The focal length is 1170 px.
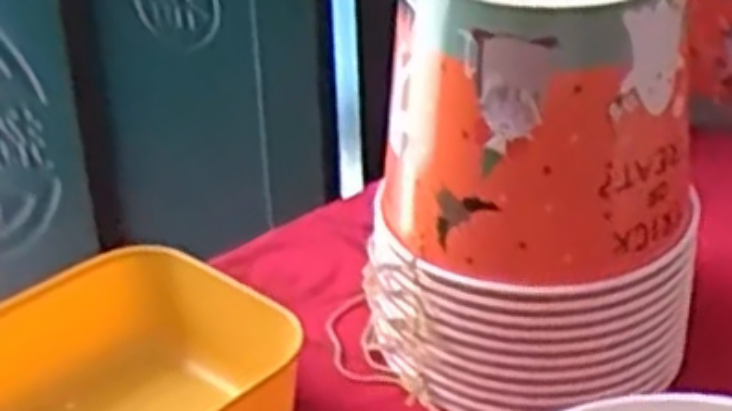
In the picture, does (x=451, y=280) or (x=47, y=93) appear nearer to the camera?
(x=451, y=280)

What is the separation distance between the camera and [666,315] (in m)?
0.59

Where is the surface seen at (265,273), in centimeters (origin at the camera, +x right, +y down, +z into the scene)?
(-6.0, 4.0, 70.3)

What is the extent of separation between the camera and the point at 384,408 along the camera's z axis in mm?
603

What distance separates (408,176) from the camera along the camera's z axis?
1.890 ft

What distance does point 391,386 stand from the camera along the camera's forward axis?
619 millimetres

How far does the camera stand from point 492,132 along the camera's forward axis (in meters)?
0.51

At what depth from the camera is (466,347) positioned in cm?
56.8

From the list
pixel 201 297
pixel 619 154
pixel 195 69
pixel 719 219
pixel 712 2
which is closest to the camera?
pixel 619 154

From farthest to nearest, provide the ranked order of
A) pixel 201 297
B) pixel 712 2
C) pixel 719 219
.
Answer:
1. pixel 712 2
2. pixel 719 219
3. pixel 201 297

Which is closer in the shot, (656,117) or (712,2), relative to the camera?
(656,117)

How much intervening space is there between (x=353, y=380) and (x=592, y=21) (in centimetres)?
23.8

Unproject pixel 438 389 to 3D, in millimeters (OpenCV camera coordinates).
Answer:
(36, 93, 587)

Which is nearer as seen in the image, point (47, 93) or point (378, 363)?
point (378, 363)

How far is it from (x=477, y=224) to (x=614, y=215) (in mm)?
63

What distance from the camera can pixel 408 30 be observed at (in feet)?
1.80

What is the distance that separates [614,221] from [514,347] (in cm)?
8.2

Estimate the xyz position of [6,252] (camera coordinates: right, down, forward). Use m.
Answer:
(-0.311, 0.041, 1.025)

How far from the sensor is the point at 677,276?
1.913 ft

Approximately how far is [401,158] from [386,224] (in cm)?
3.8

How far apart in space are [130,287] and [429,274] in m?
0.16

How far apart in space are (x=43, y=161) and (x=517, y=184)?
0.57 metres
